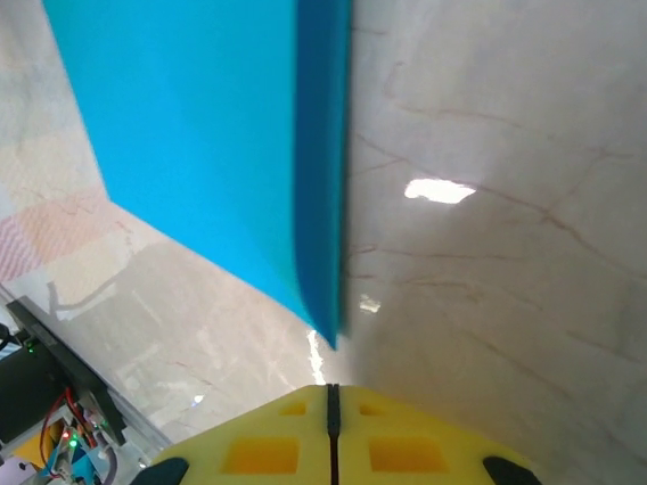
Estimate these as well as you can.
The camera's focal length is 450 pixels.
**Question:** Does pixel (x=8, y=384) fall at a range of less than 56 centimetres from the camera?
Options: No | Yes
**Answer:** Yes

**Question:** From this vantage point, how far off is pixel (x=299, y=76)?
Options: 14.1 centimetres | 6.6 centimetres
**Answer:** 6.6 centimetres

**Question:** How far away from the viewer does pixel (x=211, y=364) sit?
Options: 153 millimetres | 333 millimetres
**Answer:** 153 millimetres

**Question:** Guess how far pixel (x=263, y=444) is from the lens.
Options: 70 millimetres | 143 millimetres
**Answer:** 70 millimetres

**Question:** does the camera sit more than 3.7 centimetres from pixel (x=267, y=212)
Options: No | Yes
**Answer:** Yes

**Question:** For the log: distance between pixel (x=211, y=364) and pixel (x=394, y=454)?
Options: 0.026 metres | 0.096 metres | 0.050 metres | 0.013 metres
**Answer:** 0.096 metres

